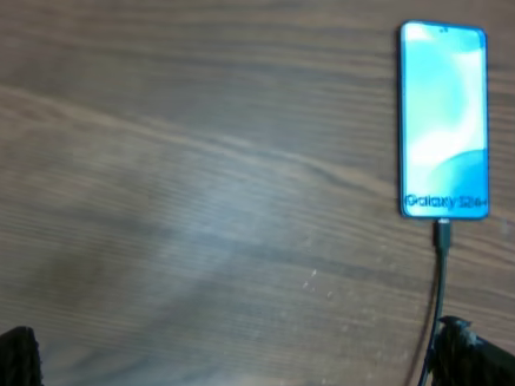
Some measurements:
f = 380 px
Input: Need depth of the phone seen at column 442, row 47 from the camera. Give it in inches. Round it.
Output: 12in.
